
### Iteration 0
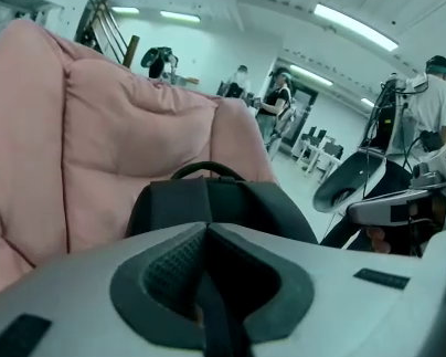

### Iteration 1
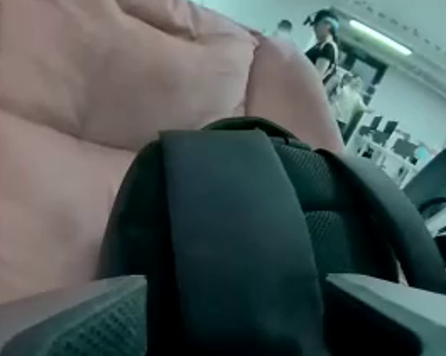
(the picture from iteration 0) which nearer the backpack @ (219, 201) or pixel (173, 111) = backpack @ (219, 201)
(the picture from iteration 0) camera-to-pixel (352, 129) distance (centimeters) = 424.3
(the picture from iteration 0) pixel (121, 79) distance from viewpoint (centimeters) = 22.9
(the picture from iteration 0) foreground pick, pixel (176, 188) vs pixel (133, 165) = pixel (176, 188)
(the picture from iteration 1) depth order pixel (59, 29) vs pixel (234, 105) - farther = pixel (234, 105)
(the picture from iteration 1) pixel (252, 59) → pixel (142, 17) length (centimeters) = 21.5
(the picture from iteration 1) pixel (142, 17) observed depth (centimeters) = 23.4
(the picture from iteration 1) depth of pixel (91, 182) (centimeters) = 23.3
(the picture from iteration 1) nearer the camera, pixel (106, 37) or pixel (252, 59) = pixel (106, 37)
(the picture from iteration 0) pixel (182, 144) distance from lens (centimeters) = 35.4
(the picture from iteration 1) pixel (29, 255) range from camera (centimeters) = 17.2
